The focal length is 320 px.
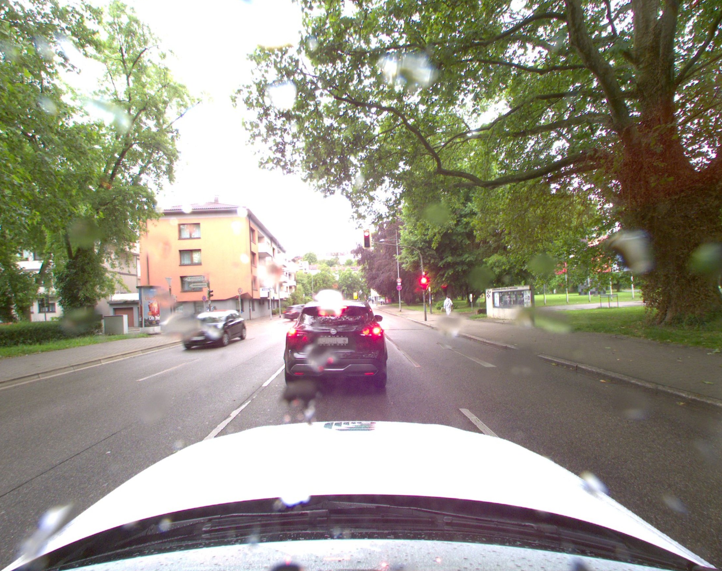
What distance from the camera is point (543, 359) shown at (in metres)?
8.24

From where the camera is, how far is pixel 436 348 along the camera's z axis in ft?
33.8

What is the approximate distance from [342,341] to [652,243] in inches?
392

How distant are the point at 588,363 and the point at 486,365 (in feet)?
6.48

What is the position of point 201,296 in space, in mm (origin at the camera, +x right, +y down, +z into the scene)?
(-17082, 1133, 32930)

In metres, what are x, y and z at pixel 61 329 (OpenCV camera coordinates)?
(-15.13, 2.19, 15.15)

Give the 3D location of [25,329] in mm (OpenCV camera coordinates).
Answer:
(-15169, 1947, 13504)

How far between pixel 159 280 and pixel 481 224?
106 feet

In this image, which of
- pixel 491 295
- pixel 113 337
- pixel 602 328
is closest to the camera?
pixel 602 328

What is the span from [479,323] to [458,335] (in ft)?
12.1

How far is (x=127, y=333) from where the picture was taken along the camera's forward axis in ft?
59.9

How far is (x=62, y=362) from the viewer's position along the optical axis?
9.01 metres

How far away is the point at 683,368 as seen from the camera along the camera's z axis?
6.07 meters

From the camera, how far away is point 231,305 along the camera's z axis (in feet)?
110

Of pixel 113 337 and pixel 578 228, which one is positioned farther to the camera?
pixel 578 228

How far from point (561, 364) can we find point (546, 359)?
20.0 inches

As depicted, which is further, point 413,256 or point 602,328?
point 413,256

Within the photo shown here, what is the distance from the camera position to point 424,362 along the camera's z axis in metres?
8.00

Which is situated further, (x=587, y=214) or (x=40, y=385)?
(x=587, y=214)

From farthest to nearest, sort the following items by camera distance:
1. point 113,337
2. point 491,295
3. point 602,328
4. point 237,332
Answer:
point 491,295 > point 113,337 > point 237,332 > point 602,328

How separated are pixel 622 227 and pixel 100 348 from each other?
740 inches

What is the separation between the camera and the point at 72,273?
15.8 metres

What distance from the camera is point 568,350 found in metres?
8.41
